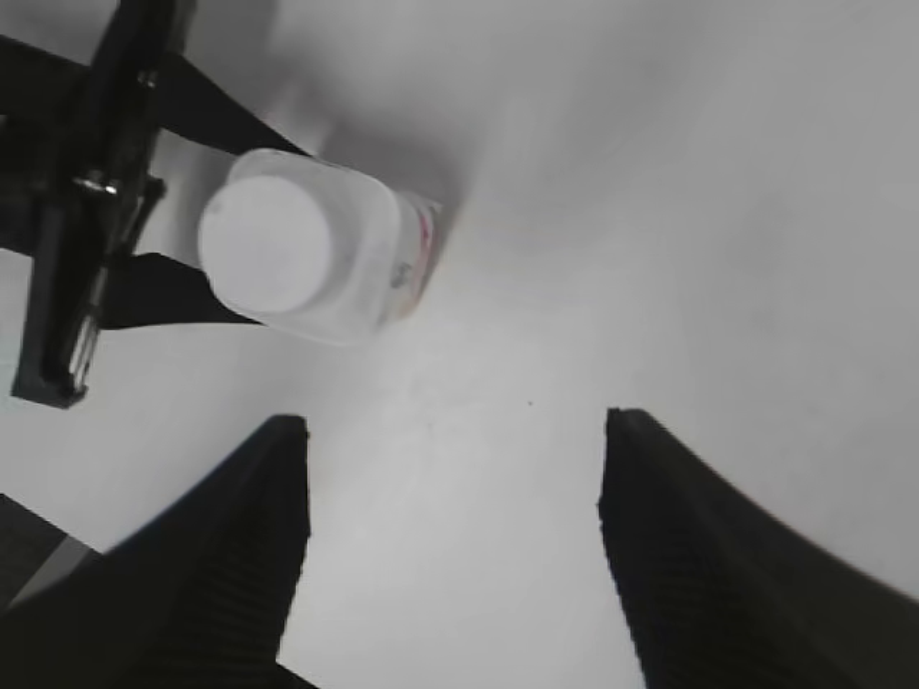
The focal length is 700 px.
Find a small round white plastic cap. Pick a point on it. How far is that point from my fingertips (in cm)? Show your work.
Where the fingertips would meet: pixel (455, 466), depth: about 12.1 cm
Small round white plastic cap: pixel (266, 247), depth: about 19.2 cm
Forward = object depth - fingertip depth = 19.2 - 12.1 = 7.1 cm
Right of the fingertips: about -5.2 cm
Down from the fingertips: about -4.5 cm
Distance = sqrt(forward^2 + right^2 + down^2) = sqrt(7.1^2 + (-5.2)^2 + (-4.5)^2) = 9.9 cm
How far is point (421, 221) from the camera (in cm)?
26.0
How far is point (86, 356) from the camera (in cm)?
24.7
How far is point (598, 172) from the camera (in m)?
0.294
